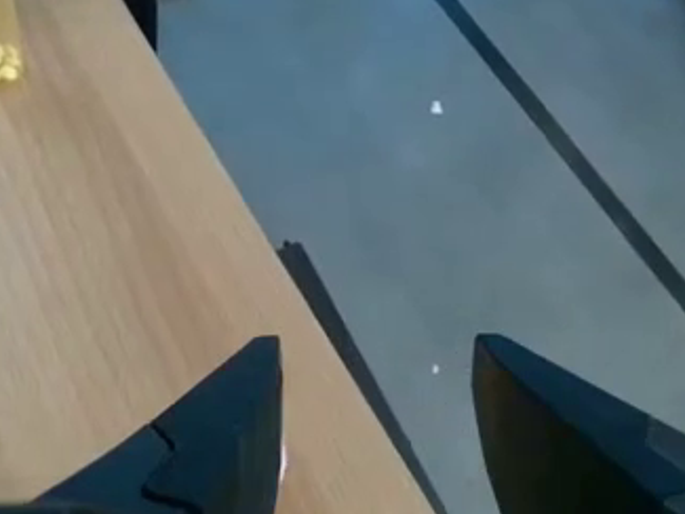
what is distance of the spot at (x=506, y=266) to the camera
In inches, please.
62.3 in
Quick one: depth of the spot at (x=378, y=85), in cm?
174.9 cm
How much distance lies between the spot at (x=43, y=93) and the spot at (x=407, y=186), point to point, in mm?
1367 mm
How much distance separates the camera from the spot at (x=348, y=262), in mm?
1468 mm
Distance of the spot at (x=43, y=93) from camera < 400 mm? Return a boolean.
True
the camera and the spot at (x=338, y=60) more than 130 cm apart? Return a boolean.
True
